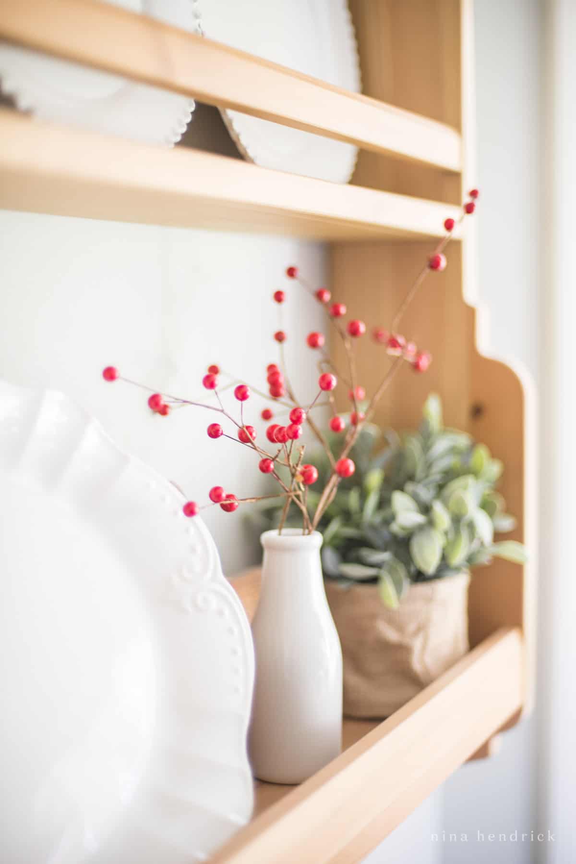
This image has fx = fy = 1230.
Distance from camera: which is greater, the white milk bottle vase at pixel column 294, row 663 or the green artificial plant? The green artificial plant
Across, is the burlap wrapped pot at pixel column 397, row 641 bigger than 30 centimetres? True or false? False
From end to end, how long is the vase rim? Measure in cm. 4.0 centimetres
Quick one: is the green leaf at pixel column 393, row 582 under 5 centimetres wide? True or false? True
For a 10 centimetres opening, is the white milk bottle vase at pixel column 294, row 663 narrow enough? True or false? True
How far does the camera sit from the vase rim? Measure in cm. 78.5 centimetres
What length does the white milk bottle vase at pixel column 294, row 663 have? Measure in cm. 16.2 centimetres
